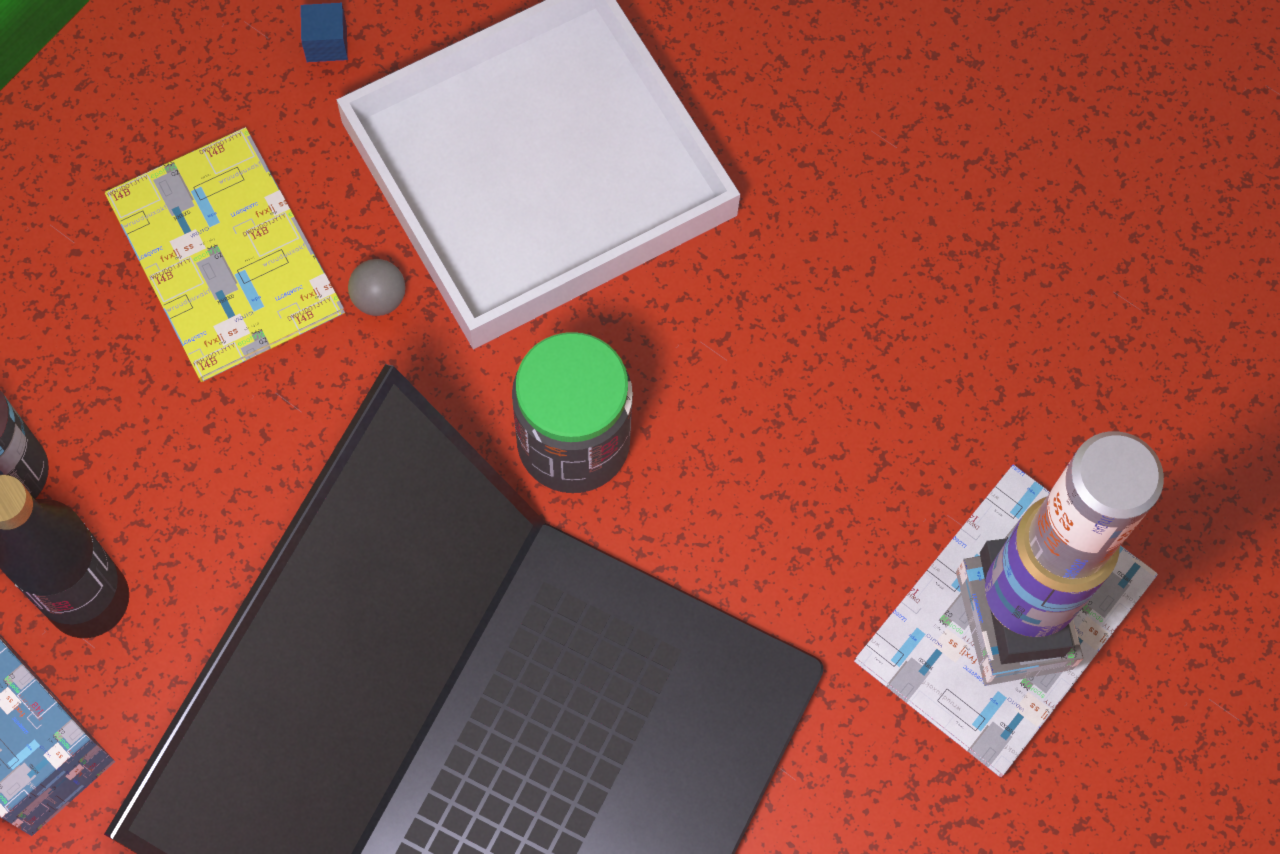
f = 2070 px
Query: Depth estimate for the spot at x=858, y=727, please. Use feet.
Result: 4.8
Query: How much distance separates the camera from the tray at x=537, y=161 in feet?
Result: 5.3
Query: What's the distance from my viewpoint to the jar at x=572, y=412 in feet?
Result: 4.7
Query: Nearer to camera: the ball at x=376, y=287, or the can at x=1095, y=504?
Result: can
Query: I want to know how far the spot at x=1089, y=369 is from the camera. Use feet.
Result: 5.2
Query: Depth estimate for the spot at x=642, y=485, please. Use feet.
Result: 5.0
